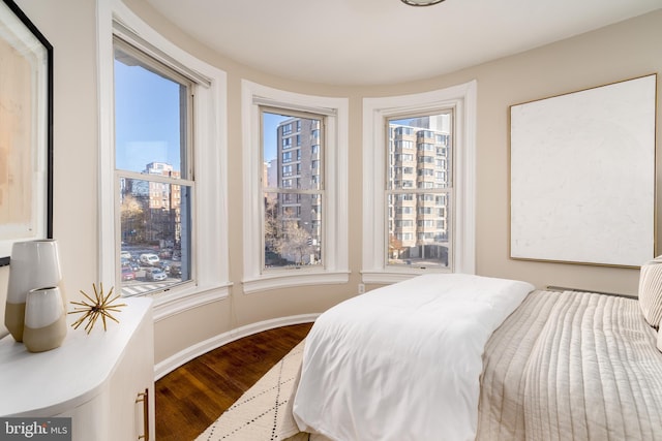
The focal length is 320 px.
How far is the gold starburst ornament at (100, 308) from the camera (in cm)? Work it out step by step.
Endpoints: (70, 304), (126, 304)
Physical span ≈ 18.1 cm
Apparent span = 126 - 70 = 56 px
Depth = focal length × physical span / apparent span = 320 × 18.1 / 56 = 103.4 cm
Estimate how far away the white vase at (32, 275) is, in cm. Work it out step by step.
Endpoints: (30, 240), (20, 342)
Physical span ≈ 29.0 cm
Apparent span = √((30 - 20)² + (342 - 240)²) = 102 px
Depth = focal length × physical span / apparent span = 320 × 29.0 / 102 = 91.0 cm
